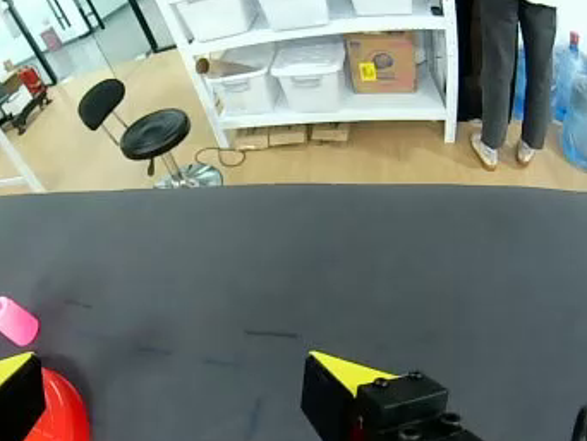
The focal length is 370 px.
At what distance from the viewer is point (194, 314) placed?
31.5 centimetres

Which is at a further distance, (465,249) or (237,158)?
(237,158)

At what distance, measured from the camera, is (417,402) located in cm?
7.4

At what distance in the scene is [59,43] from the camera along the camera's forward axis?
3.07 metres

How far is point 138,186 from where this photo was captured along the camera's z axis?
5.600ft

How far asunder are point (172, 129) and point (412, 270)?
1227 millimetres

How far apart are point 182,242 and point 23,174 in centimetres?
194.1

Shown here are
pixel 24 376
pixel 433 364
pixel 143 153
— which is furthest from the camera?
pixel 143 153

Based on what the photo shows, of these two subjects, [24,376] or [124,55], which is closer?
[24,376]

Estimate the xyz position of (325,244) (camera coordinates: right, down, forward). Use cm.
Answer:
(3.1, 2.2, 34.6)

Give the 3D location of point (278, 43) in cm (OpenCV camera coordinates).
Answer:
(-2.4, -83.1, 158.3)

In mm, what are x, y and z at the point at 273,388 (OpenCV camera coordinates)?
(-9, 128, 258)

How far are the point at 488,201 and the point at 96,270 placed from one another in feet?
1.45

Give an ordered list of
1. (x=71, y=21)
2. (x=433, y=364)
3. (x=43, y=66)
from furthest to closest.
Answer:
(x=43, y=66) → (x=71, y=21) → (x=433, y=364)

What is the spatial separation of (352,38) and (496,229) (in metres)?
1.29

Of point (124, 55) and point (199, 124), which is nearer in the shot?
point (199, 124)

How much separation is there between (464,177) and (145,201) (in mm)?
1308

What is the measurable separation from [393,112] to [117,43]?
307.7 centimetres

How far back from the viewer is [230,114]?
5.261ft

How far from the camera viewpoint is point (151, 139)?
132.0 centimetres

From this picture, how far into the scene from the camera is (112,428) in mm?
243

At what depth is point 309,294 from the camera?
313 millimetres

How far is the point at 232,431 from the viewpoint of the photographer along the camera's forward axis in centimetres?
23.7
